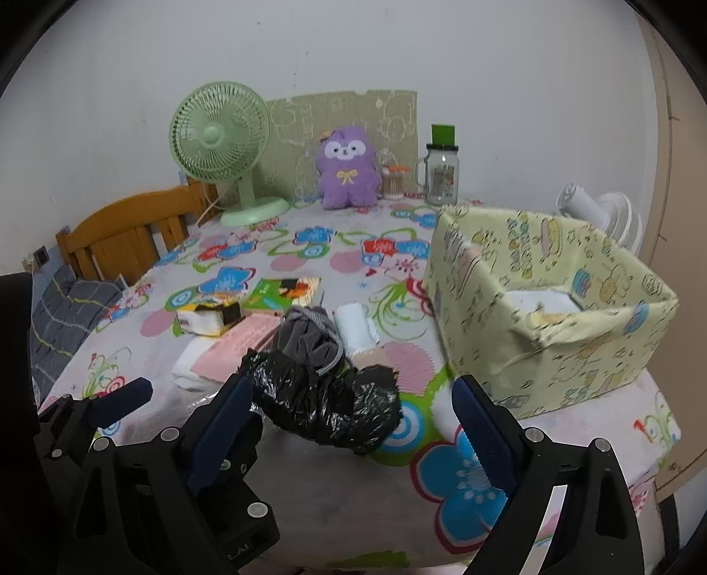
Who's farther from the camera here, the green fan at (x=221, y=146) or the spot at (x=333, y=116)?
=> spot at (x=333, y=116)
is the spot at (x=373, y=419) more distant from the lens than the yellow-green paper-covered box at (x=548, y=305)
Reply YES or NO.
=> NO.
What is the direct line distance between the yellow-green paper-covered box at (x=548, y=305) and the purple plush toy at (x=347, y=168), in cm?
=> 47.3
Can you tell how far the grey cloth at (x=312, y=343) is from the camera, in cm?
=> 19.6
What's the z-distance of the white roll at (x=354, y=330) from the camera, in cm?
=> 22.2
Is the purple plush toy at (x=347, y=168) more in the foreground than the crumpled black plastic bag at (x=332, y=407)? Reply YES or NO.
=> NO.
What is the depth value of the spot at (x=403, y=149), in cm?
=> 61.5
